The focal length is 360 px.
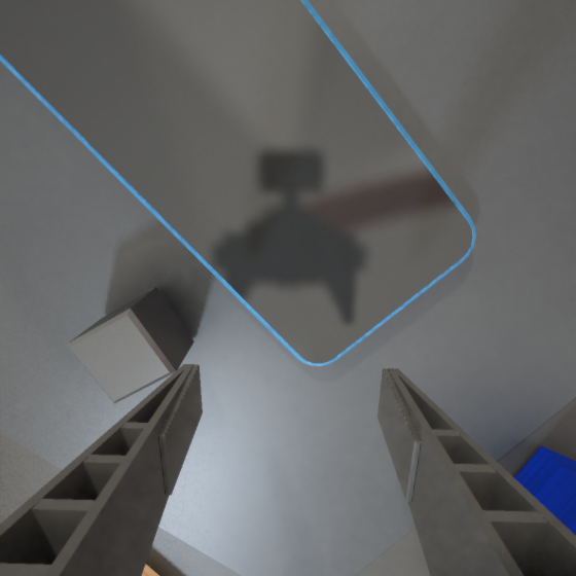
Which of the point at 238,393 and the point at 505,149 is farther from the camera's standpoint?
the point at 238,393

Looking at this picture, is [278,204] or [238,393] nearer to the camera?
[278,204]

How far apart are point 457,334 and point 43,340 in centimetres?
16.1

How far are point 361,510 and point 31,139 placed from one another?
7.76 inches

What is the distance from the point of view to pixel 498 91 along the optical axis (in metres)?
0.114

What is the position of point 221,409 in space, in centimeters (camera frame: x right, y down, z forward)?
(-2.8, 5.1, 14.9)

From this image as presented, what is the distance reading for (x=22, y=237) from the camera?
0.422 feet

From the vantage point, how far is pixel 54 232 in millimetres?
128

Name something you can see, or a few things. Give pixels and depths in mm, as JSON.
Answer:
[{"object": "phone", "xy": [251, 153], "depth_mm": 112}, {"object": "cube", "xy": [133, 346], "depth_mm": 113}]

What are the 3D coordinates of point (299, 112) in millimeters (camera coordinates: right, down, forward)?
(4, -53, 108)

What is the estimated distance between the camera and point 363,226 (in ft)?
0.388

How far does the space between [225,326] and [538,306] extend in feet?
0.387

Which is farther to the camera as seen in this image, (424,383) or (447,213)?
(424,383)

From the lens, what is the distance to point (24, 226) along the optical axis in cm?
12.8

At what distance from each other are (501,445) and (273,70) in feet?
0.554

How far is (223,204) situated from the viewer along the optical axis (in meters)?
0.117

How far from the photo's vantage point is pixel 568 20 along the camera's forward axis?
0.108 meters

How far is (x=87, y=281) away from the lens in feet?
0.437
